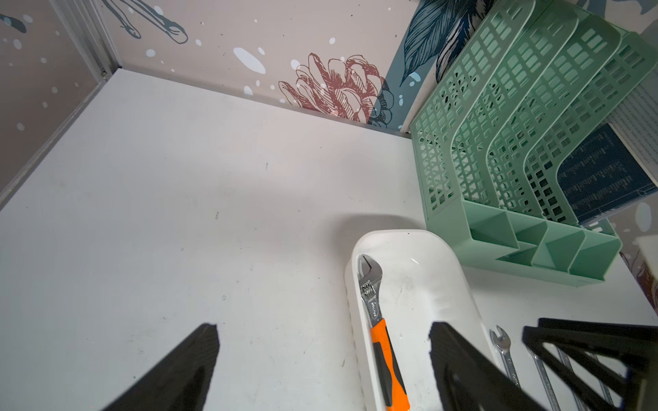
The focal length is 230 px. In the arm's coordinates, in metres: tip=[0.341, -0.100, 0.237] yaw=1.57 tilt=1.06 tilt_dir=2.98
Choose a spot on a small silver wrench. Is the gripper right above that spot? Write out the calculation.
Small silver wrench: at (501, 341)
Where the gripper would land: (276, 350)
Offset right in the image ≈ 0.342 m
Offset up in the image ≈ 0.009 m
Image right, in the arm's axes = (cos(yaw), sin(yaw)) = (cos(1.57), sin(1.57)) = (0.001, 1.000)
Image up, in the arm's axes = (-sin(yaw), cos(yaw)) = (-1.000, 0.001)
Move = offset right × image right + offset up × image up = 0.342 × (0.001, 1.000) + 0.009 × (-1.000, 0.001) = (-0.009, 0.342) m
Goal = tip + move = (0.341, -0.100) + (-0.009, 0.342) = (0.332, 0.242) m
Distance to move = √((-0.009)² + 0.342²) = 0.342 m
Lined up (within 0.02 m)? 0.342 ≥ 0.02, so no
